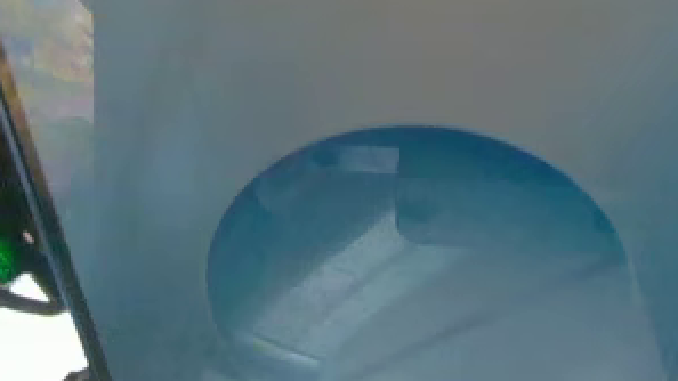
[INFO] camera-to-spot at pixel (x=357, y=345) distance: 3 in
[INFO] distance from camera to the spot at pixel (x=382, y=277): 3 in
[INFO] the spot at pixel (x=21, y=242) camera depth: 19 in
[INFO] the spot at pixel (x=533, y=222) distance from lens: 3 in
